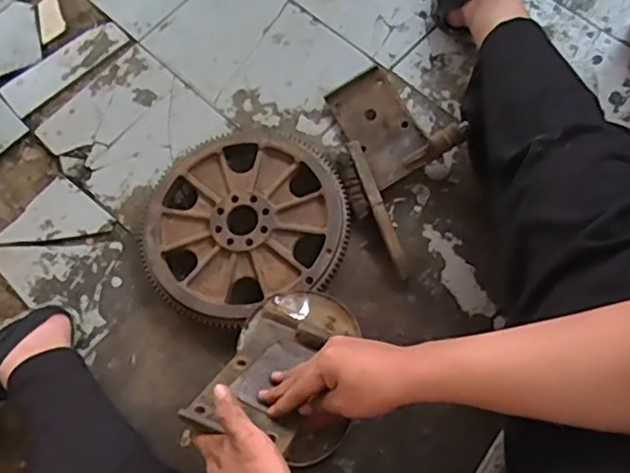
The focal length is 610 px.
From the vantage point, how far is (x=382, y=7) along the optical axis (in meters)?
1.054

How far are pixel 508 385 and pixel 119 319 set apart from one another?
1.997 ft

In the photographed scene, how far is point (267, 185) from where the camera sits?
3.058 ft

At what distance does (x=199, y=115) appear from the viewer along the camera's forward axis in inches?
40.54

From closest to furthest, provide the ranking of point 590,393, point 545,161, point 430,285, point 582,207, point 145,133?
1. point 590,393
2. point 582,207
3. point 545,161
4. point 430,285
5. point 145,133

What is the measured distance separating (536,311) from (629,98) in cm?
47.6

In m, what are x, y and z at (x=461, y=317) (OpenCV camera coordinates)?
(0.208, 0.115, 0.871)

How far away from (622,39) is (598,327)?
64.1cm

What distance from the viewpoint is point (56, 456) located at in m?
0.693

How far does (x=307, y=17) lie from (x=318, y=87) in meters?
0.140

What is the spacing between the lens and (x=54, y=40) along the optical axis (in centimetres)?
110.2

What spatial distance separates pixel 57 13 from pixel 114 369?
0.666 m

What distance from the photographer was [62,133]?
3.414 ft

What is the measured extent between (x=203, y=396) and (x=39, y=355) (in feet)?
1.004

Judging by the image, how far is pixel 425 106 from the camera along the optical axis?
98.1 centimetres

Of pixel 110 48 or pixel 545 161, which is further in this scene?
pixel 110 48

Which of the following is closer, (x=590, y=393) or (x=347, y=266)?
(x=590, y=393)

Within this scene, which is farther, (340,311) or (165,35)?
(165,35)

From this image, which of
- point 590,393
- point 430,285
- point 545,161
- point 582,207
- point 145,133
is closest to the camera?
point 590,393

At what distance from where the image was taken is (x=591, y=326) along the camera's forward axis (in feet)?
1.579

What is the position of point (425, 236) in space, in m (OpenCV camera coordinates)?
(0.164, 0.000, 0.909)

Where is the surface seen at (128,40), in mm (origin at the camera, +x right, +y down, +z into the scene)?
(-332, -348, 1087)

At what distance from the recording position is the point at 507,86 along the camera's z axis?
775 mm
